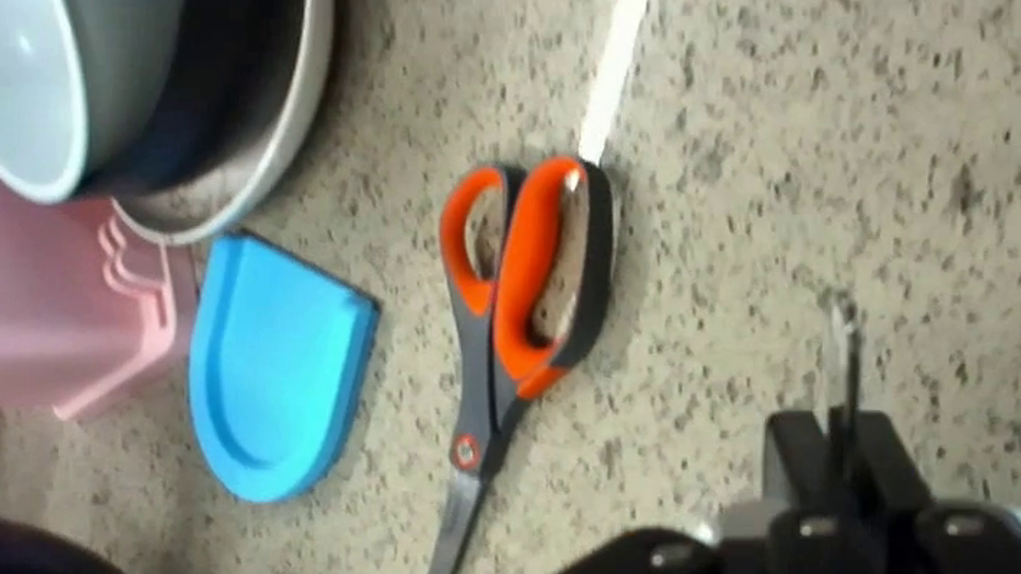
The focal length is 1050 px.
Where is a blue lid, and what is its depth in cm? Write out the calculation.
Pixel: (284, 334)
Edge pixels: (242, 497), (300, 261)
Size in pixels = √((300 - 242)² + (497 - 261)²) = 243 px
Actual size ≈ 10.4 cm
Distance = focal length · actual size / size in pixels = 1050 · 10.4 / 243 = 44.9 cm
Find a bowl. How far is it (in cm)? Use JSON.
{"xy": [28, 89], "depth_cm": 43.8}
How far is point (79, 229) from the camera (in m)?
0.484
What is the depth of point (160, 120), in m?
0.391
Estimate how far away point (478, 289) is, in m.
0.369
